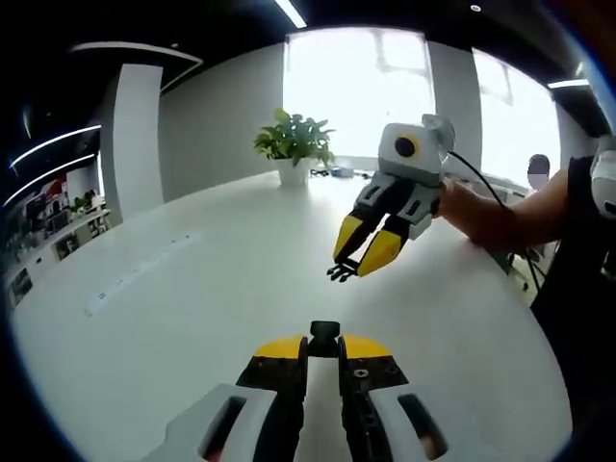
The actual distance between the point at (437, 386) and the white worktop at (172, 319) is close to 26.3cm.
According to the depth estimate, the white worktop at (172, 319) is 17.1cm from the camera.
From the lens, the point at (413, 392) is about 4.8cm away.
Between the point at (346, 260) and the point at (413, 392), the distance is 15.0cm.
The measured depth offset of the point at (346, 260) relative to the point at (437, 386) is 8.7cm.
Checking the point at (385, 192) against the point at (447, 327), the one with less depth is the point at (447, 327).
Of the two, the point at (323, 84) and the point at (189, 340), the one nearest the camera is the point at (189, 340).
